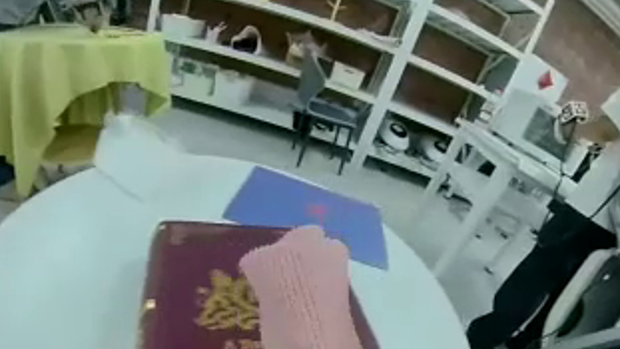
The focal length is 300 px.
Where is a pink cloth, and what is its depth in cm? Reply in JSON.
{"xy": [300, 278], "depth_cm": 11.4}
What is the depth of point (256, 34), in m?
2.107
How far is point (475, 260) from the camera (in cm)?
194.5
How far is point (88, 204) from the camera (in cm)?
27.3
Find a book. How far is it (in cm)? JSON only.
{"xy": [268, 200], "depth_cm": 39.4}
